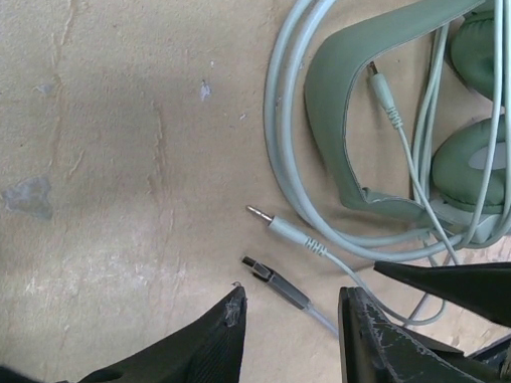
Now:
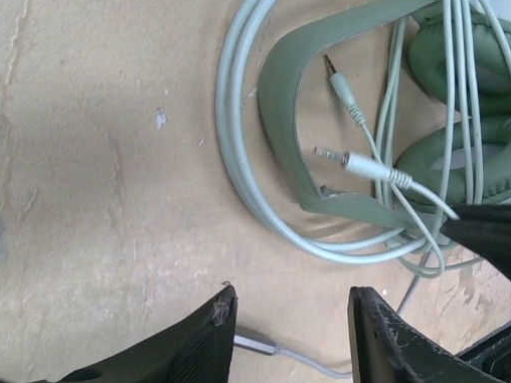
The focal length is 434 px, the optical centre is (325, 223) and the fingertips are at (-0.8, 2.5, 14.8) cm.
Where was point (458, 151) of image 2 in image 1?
[499, 146]
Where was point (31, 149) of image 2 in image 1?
[80, 111]
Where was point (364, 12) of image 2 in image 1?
[415, 15]
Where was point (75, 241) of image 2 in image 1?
[116, 206]
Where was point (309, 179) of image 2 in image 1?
[354, 184]
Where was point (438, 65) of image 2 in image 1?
[482, 61]
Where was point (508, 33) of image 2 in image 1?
out of view
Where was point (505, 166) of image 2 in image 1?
out of view
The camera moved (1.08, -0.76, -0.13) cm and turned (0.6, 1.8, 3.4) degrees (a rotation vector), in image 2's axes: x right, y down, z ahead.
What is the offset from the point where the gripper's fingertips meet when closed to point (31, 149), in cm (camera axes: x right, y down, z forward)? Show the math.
In image 1: (80, 111)
Lens distortion: small
Corrected for the turn = (80, 111) rotated by (-0.6, -1.8, -3.4) degrees = (56, 129)
Disparity in x = 56 - 31 = 25 px
Pixels from centre = 56 - 325 = -269 px
Depth = (focal length * move right - pixels from centre * move ahead) / disparity = (434 * 1.08 - (-269) * (-0.13)) / 25 = (468.72 - 34.97) / 25 = 433.75 / 25 = 17.4 cm
Right of the camera = (x - centre x) * depth / focal length = (31 - 325) * 17.4 / 434 = -11.8 cm
Down from the camera = (y - centre y) * depth / focal length = (149 - 223) * 17.4 / 434 = -3.0 cm
Offset = (right, down, depth) - fingertips = (-11.8, -3.0, 17.4) - (-0.8, 2.5, 14.8) = (-11.0, -5.5, 2.6) cm
Between the fingers? no
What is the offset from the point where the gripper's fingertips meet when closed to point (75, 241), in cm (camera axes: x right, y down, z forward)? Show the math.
In image 1: (116, 206)
Lens distortion: small
Corrected for the turn = (116, 206) rotated by (-0.6, -1.8, -3.4) degrees = (98, 223)
Disparity in x = 98 - 75 = 23 px
Pixels from centre = 98 - 325 = -227 px
Depth = (focal length * move right - pixels from centre * move ahead) / disparity = (434 * 1.08 - (-227) * (-0.13)) / 23 = (468.72 - 29.51) / 23 = 439.21 / 23 = 19.1 cm
Right of the camera = (x - centre x) * depth / focal length = (75 - 325) * 19.1 / 434 = -11.0 cm
Down from the camera = (y - centre y) * depth / focal length = (241 - 223) * 19.1 / 434 = 0.8 cm
Offset = (right, down, depth) - fingertips = (-11.0, 0.8, 19.1) - (-0.8, 2.5, 14.8) = (-10.2, -1.7, 4.3) cm
Between the fingers? no
